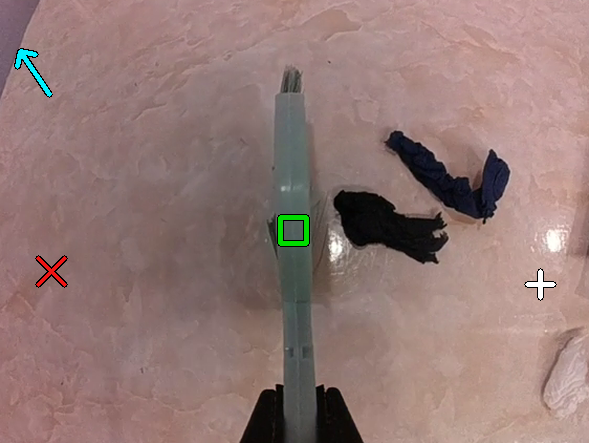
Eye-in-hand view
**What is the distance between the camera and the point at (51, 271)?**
233 mm

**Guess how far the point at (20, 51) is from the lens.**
292 mm

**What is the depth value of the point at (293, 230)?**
101 mm

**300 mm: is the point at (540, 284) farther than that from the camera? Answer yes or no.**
no

